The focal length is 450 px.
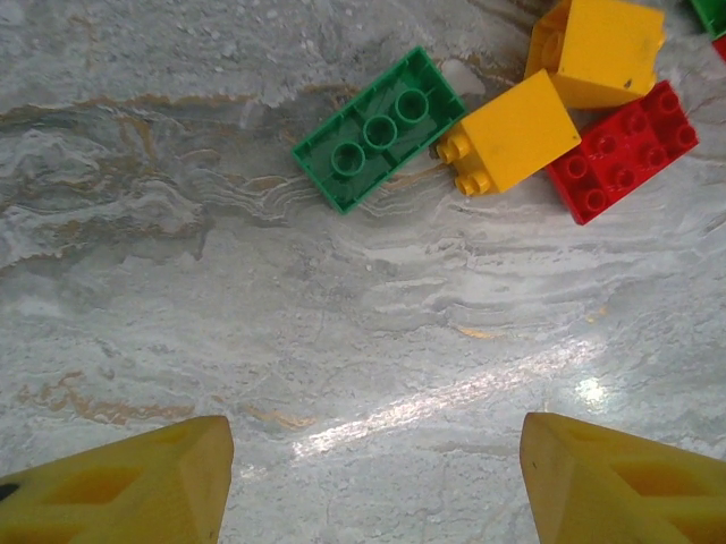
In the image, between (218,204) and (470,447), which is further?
(470,447)

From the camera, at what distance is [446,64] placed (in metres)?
0.19

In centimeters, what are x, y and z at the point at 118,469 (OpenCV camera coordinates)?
(-4.0, 3.2, 7.0)

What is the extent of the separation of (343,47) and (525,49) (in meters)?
0.08

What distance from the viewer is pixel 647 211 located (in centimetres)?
21.1

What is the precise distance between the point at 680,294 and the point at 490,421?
113mm

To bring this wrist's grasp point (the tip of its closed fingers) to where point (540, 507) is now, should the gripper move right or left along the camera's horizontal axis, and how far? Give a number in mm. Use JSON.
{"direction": "right", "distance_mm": 31}

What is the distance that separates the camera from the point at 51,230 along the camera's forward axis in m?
0.18

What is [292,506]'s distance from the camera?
20.6 cm

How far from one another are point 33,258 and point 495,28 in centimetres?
21.8

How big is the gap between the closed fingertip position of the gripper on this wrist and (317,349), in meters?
0.11

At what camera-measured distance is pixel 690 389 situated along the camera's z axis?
0.23 metres

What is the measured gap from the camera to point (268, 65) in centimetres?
18.4

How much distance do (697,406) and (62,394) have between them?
0.30 metres

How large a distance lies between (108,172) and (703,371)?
29.6cm

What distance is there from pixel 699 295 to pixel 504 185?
0.13m

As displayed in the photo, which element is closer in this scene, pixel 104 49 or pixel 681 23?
pixel 104 49

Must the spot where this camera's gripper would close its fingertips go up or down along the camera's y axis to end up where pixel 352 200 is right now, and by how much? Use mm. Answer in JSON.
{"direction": "up", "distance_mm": 64}

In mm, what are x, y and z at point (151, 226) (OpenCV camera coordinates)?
(-91, -19, 185)

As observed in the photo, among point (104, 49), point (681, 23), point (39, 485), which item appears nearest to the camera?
point (39, 485)

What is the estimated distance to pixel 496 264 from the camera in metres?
0.20

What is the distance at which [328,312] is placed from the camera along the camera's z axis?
7.80 inches

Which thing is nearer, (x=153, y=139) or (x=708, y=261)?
(x=153, y=139)

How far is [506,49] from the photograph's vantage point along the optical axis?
0.638ft

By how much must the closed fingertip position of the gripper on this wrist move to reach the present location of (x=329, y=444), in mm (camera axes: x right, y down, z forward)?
(-19, 44, 112)

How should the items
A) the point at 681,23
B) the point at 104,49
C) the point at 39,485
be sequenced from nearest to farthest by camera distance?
1. the point at 39,485
2. the point at 104,49
3. the point at 681,23

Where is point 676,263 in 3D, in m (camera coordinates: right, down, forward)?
(0.151, -0.005, 0.216)
